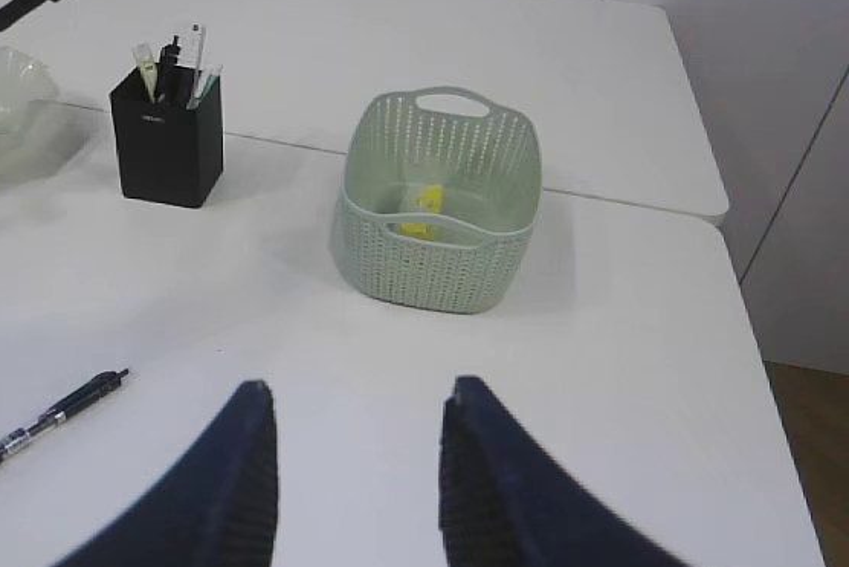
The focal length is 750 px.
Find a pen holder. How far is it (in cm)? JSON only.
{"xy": [168, 145], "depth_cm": 64.6}
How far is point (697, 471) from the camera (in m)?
0.498
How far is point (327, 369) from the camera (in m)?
0.543
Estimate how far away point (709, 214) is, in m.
0.735
